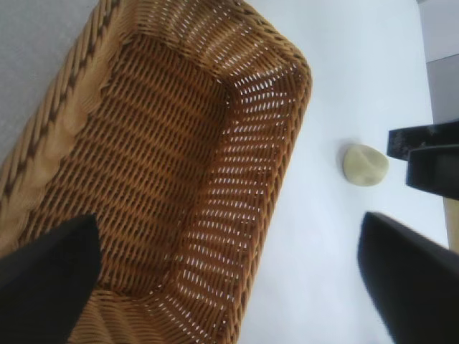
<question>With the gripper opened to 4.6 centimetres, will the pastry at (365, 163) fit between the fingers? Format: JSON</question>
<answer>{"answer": false}</answer>
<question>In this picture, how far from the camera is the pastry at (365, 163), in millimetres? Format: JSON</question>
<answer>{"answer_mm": 496}</answer>
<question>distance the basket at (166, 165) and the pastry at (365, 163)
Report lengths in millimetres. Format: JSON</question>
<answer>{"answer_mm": 288}</answer>
